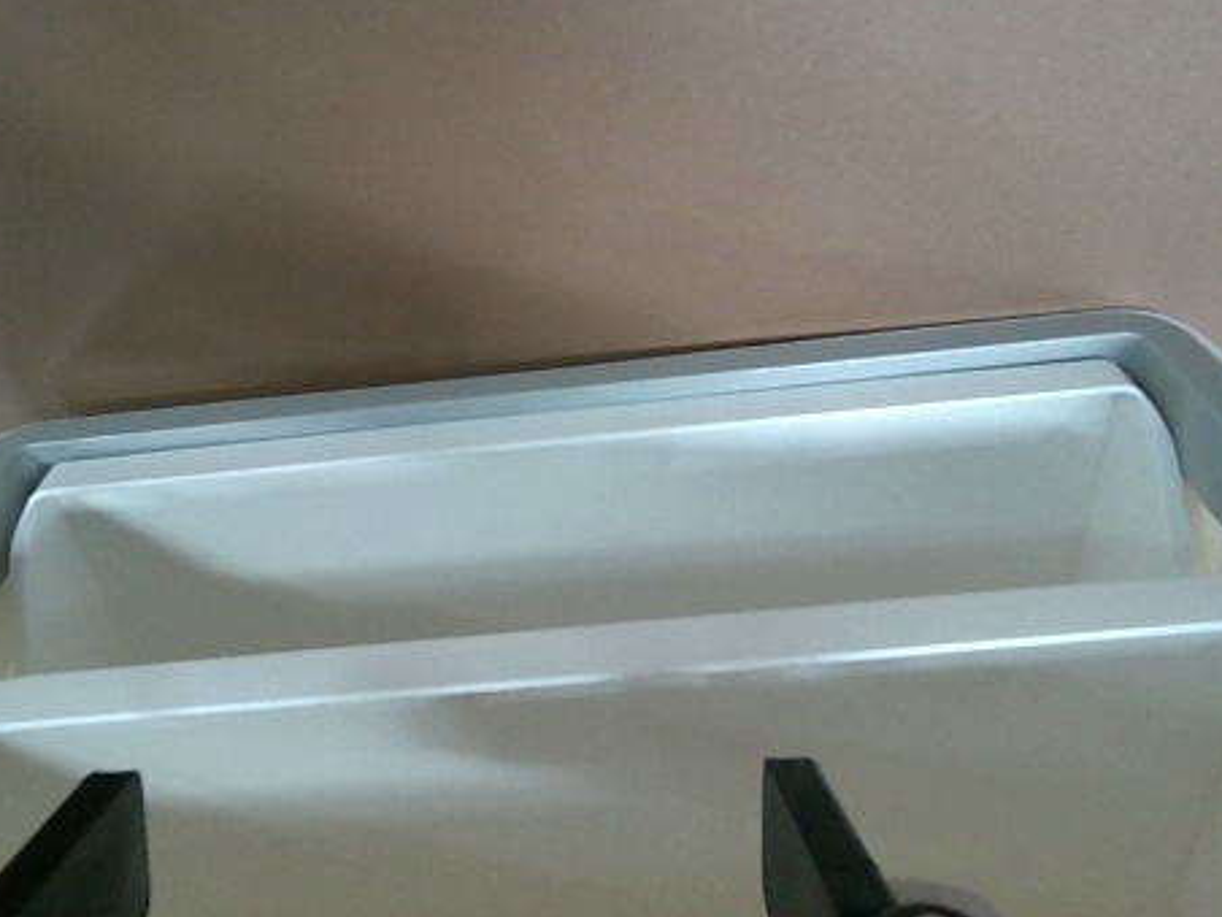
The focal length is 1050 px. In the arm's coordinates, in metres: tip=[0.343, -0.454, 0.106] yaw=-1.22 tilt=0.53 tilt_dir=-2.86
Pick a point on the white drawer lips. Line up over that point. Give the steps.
White drawer lips: pixel (598, 677)
Going straight down, the gripper lands at: (467, 718)
Error right in the picture ~ 0.022 m
Error up in the picture ~ 0.008 m
Picture right, in the arm's axes = (cos(yaw), sin(yaw)) = (cos(-1.22), sin(-1.22)) = (0.344, -0.939)
Picture up, in the arm's axes = (-sin(yaw), cos(yaw)) = (0.939, 0.344)
Move = error right * picture right + error up * picture up = 0.022 * (0.344, -0.939) + 0.008 * (0.939, 0.344) = (0.015, -0.018) m
New position = tip + move = (0.343, -0.454) + (0.015, -0.018) = (0.358, -0.472) m
Distance to move = sqrt(0.015**2 + (-0.018)**2) = 0.023 m
Lined up before the move (within 0.02 m)? 0.023 >= 0.02, so no
